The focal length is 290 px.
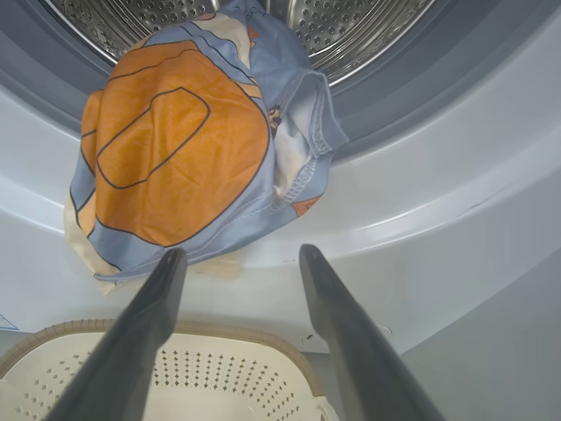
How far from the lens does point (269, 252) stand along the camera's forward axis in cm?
22.3

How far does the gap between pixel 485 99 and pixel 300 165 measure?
0.347ft

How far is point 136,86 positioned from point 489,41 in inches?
6.72

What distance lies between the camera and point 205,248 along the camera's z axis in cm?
14.9

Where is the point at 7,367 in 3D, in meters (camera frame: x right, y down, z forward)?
(-0.217, 0.126, 0.201)

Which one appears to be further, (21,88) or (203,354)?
(203,354)

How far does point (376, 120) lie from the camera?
158mm

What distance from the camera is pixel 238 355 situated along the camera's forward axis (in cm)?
28.9

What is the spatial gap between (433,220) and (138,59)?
0.677 feet

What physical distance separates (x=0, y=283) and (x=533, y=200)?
414 mm

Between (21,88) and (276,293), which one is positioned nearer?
(21,88)

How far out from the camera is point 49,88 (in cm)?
14.6

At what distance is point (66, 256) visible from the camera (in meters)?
0.206

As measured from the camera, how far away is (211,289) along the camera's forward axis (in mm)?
257

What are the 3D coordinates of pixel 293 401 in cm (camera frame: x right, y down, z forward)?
(1.1, 17.2, 26.2)

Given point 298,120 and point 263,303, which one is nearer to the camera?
point 298,120

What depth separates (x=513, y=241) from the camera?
21.9 cm

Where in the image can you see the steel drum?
(345,24)
